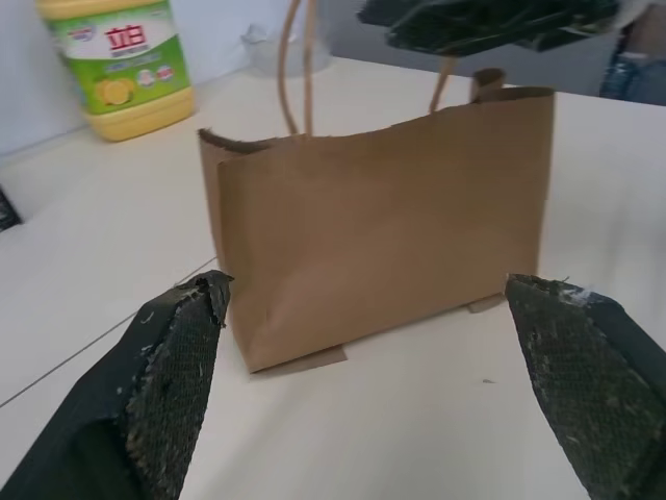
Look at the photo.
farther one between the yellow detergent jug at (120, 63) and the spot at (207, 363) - the yellow detergent jug at (120, 63)
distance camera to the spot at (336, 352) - 251mm
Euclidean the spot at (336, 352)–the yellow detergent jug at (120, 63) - 448mm
